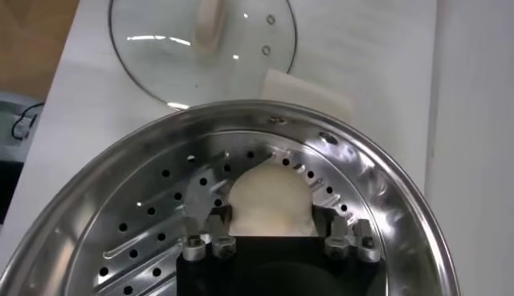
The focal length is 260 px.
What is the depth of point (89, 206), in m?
0.23
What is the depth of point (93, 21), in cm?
37.7
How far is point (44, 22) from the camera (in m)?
1.04
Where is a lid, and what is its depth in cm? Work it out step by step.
Pixel: (161, 56)
Opposite edges: (117, 54), (295, 54)
Size in the image = 295 - 117 = 178 px
Actual size ≈ 26.4 cm
Distance from the camera = focal length × actual size / size in the image = 260 × 26.4 / 178 = 38.6 cm
